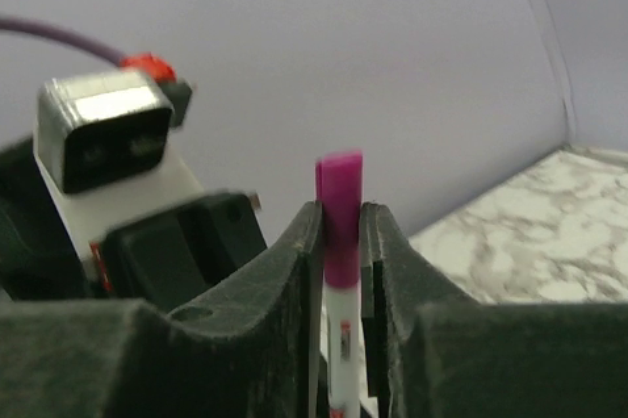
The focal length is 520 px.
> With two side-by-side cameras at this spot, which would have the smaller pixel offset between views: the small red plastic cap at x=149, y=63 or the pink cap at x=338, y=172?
the small red plastic cap
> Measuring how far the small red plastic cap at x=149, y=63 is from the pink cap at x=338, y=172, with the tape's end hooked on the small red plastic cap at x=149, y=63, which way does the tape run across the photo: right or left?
right
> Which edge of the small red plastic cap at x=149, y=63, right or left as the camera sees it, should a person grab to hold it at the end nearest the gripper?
right
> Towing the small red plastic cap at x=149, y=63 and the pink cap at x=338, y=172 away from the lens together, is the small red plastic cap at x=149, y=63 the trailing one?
no
